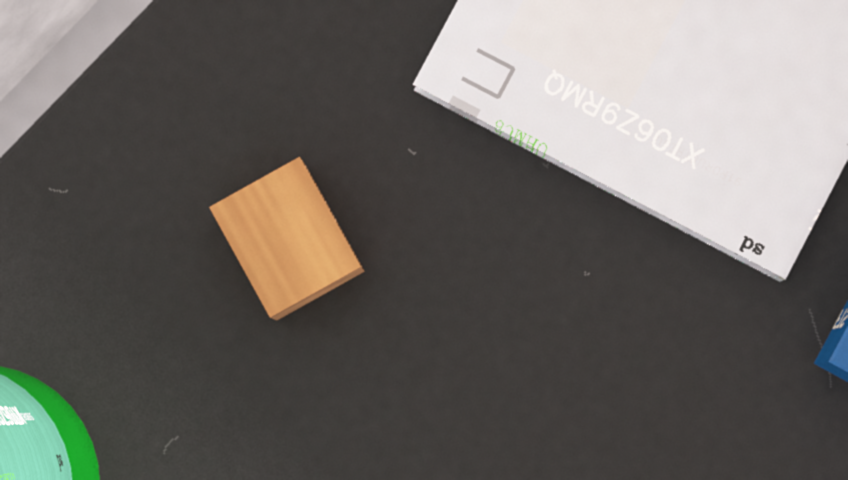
The block at <286, 239> has a depth from the camera of fifty-six centimetres.
The spot at pixel <723, 83> is at a depth of fifty-seven centimetres.
The distance from the camera to the spot at pixel <446, 51> comes out to fifty-eight centimetres.
